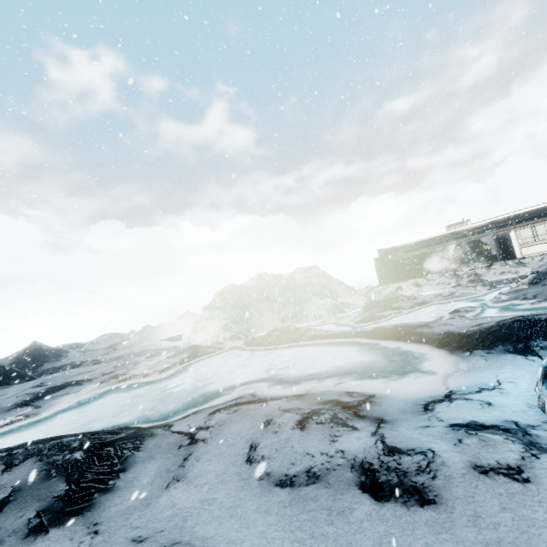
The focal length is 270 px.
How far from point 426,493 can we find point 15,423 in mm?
16480

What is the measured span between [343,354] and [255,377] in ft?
13.1

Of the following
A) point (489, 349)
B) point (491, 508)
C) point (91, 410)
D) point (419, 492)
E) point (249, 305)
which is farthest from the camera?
point (249, 305)

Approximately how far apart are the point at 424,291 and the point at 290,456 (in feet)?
86.3

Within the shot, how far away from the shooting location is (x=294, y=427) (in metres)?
5.38

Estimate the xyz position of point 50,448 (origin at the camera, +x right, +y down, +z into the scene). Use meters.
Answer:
(-4.88, 3.83, 5.99)

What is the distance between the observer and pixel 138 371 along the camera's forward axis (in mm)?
16844

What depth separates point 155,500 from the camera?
452 centimetres

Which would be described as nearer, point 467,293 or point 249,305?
point 467,293

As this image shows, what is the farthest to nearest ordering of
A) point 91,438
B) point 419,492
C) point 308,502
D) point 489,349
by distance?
point 489,349 → point 91,438 → point 308,502 → point 419,492

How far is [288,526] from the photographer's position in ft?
11.1

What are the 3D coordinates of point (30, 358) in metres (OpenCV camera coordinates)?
(-31.14, 10.89, 35.03)

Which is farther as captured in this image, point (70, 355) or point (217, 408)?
point (70, 355)

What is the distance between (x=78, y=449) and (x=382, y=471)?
20.3ft

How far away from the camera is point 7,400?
604 inches

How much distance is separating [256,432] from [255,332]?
61.9ft

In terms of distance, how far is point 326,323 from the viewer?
20.6 metres

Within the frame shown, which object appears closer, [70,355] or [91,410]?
[91,410]

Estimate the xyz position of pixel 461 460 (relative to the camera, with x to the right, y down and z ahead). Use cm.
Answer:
(242, 240, 351)

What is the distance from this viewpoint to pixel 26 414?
12797 millimetres

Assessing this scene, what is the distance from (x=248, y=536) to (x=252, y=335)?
66.4 feet

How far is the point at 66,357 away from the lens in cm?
3684

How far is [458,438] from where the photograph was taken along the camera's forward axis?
3.93 meters
